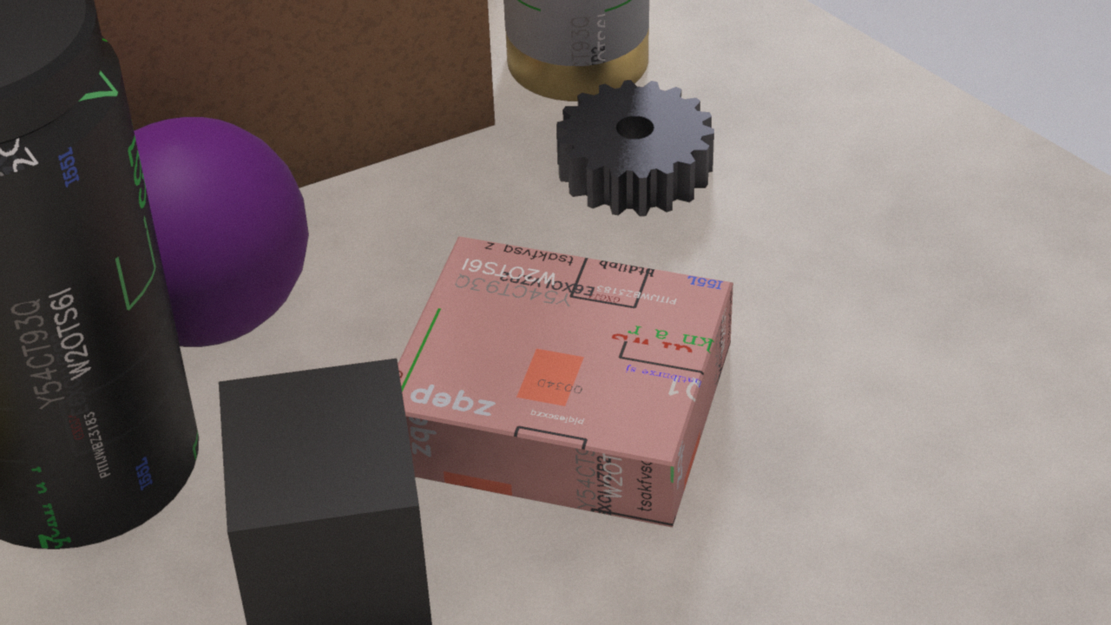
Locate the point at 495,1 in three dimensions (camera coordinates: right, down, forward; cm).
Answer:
(-2.2, -11.3, 74.2)

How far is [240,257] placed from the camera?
22.60 inches

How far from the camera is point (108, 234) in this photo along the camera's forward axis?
49.5 centimetres

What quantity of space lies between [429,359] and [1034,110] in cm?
123.8

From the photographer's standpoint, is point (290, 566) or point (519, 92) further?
point (519, 92)

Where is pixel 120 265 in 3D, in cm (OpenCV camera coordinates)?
(-10.7, -1.2, 50.3)

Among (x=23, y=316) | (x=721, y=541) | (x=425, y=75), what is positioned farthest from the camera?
(x=425, y=75)

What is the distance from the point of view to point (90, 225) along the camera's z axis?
0.488 m

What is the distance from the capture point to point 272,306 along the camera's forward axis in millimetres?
593

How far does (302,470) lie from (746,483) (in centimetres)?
13.3

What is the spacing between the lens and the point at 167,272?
0.570 meters

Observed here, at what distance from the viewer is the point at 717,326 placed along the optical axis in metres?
0.578

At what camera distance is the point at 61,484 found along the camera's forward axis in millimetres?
533

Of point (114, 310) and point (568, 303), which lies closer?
point (114, 310)

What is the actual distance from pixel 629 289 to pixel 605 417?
0.168 feet

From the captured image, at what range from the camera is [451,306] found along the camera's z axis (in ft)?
1.923

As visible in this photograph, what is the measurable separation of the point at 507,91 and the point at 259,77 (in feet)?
0.336
